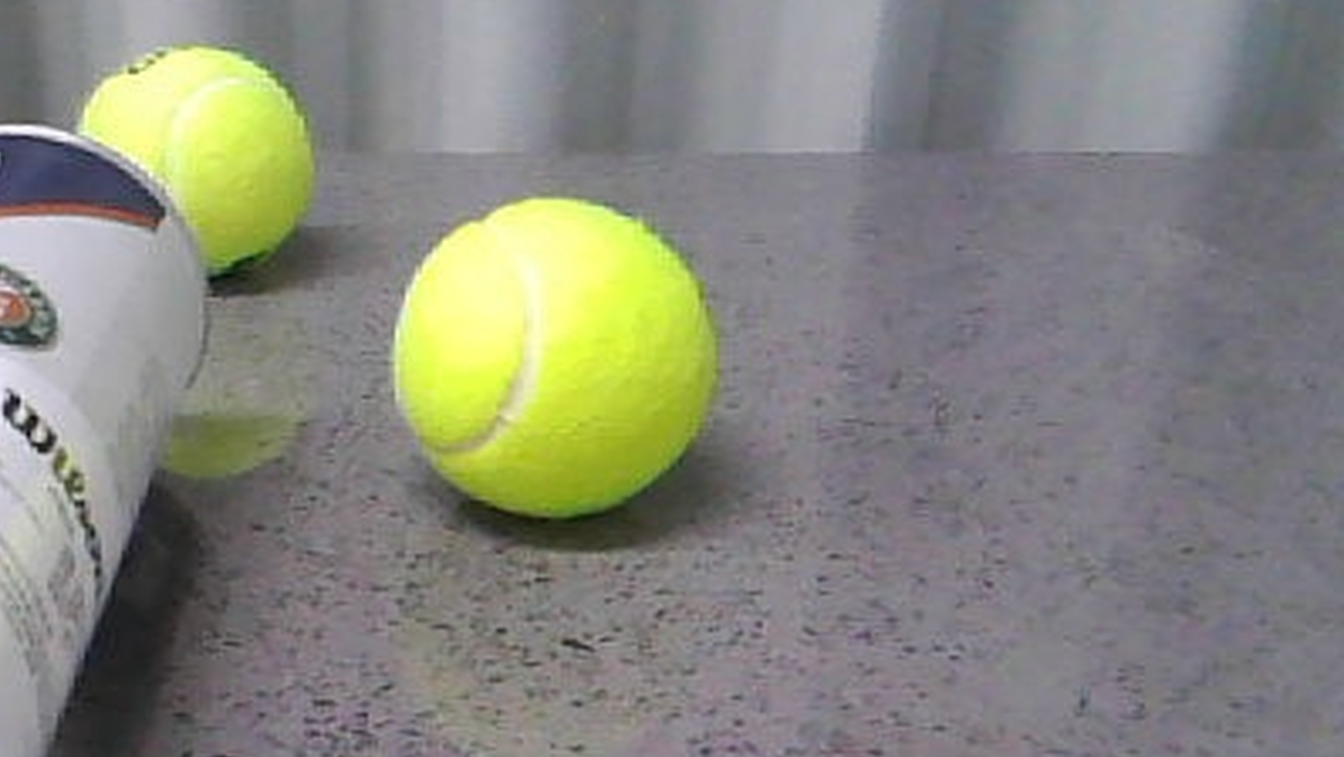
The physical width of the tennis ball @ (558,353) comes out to 7 centimetres.
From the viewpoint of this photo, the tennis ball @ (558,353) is 32 centimetres away.
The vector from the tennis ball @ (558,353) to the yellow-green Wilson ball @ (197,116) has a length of 18 centimetres.
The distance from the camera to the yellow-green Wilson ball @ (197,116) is 45 centimetres.
